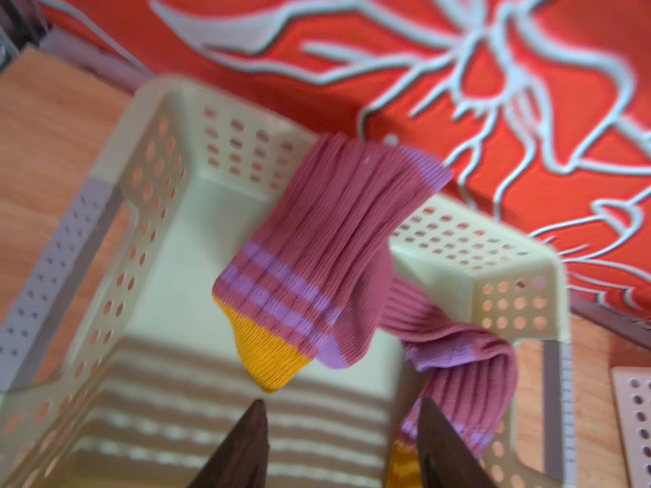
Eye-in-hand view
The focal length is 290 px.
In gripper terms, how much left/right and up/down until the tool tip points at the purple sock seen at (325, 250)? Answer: The offset is 9 mm to the left and 16 mm up.
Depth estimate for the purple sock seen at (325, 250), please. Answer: 159 mm.
